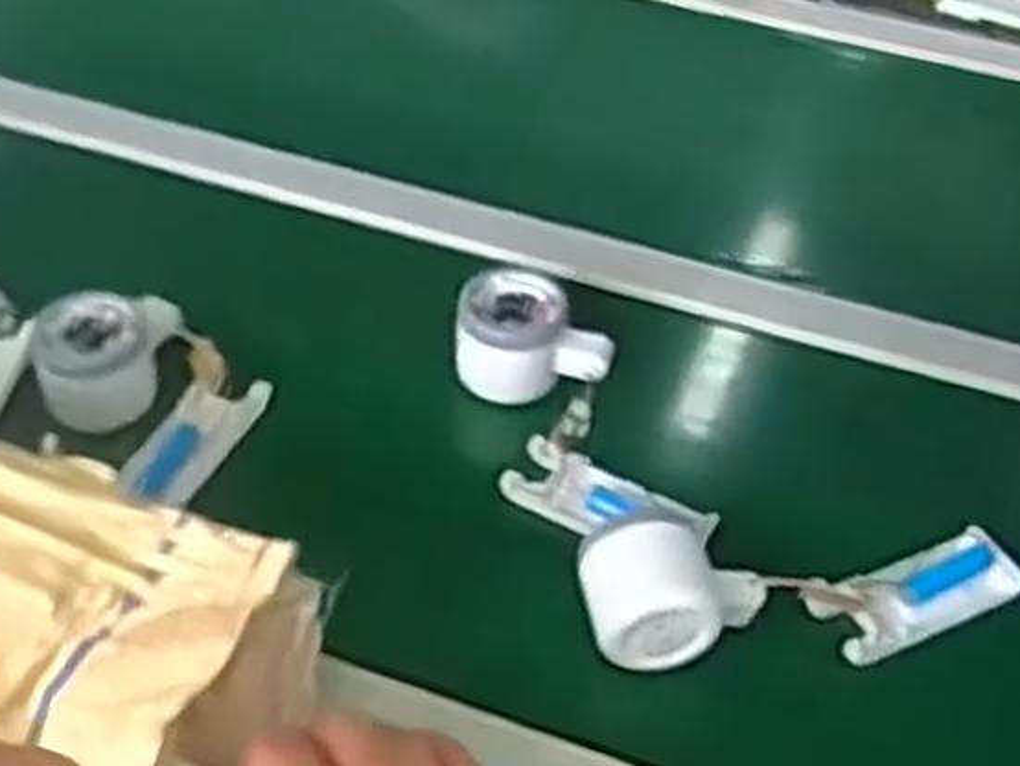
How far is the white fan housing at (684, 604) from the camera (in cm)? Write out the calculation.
Opposite edges: (580, 593), (768, 593)
True span ≈ 8.6 cm
Span in pixels = 768 - 580 = 188 px
Focal length ≈ 1430 px
Distance from the camera = focal length * true span / span in pixels = 1430 * 8.6 / 188 = 65.4 cm
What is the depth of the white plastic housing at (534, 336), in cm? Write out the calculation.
Opposite edges: (454, 345), (615, 345)
True span ≈ 8.8 cm
Span in pixels = 615 - 454 = 161 px
Distance from the camera = focal length * true span / span in pixels = 1430 * 8.8 / 161 = 78.2 cm
